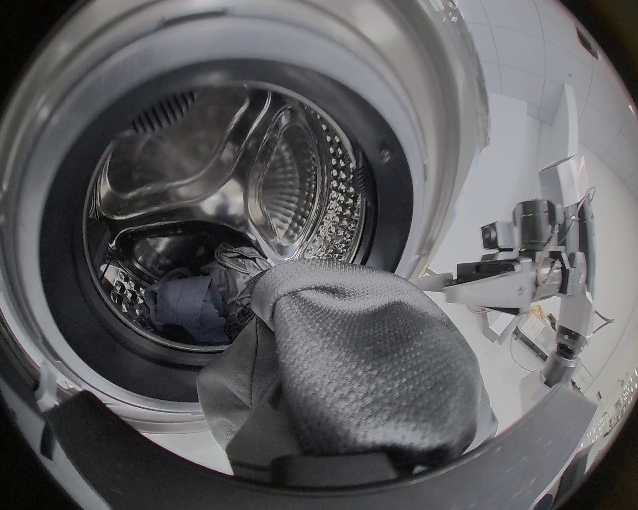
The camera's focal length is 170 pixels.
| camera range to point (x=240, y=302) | 274mm |
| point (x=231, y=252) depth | 307mm |
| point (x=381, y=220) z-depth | 188mm |
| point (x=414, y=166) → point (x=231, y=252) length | 313mm |
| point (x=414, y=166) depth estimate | 111mm |
